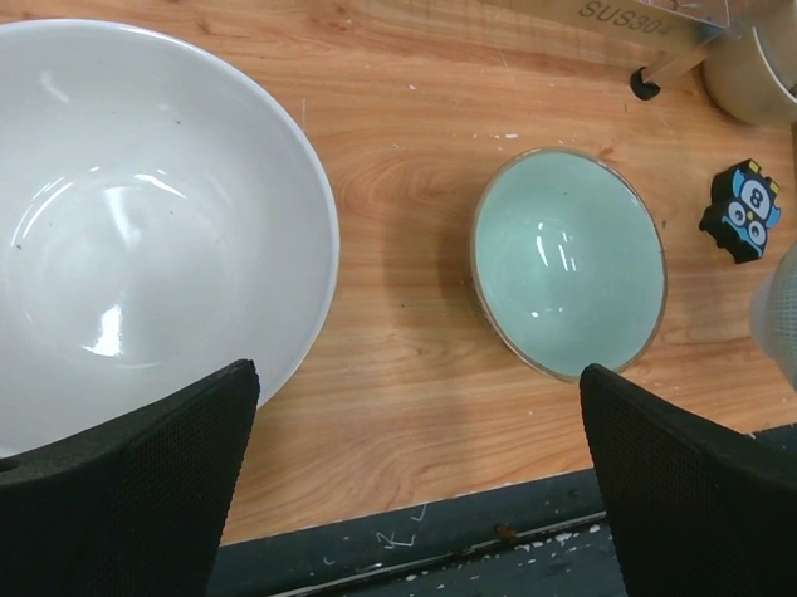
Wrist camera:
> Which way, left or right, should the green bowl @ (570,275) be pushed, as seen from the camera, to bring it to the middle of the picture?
left
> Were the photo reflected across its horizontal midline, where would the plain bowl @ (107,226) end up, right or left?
left
